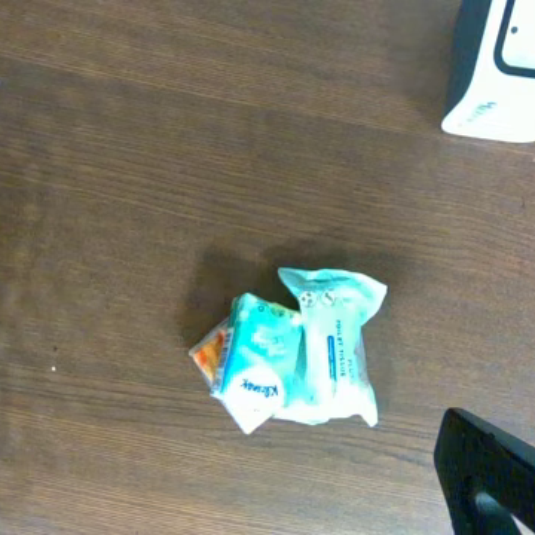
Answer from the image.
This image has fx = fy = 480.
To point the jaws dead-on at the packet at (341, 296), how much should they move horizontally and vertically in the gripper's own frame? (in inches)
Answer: 4.0 to the right, 4.0 down
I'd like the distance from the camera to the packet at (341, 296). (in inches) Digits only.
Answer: 13.8
